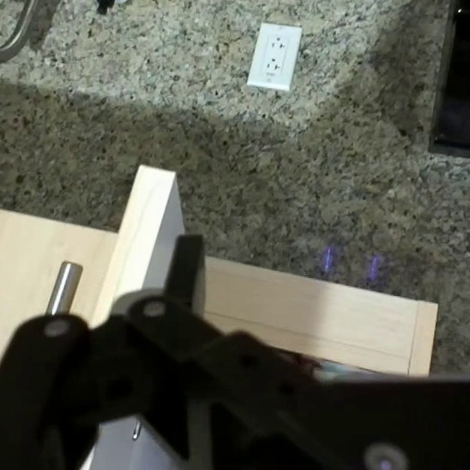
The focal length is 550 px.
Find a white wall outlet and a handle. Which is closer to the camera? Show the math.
White wall outlet: pixel (277, 43), depth ≈ 88.1 cm
Handle: pixel (70, 269), depth ≈ 49.8 cm
Comparison: 49.8 < 88.1
Closer to the camera: handle
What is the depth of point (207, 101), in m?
0.870
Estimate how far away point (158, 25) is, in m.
0.914
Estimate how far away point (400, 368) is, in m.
0.450
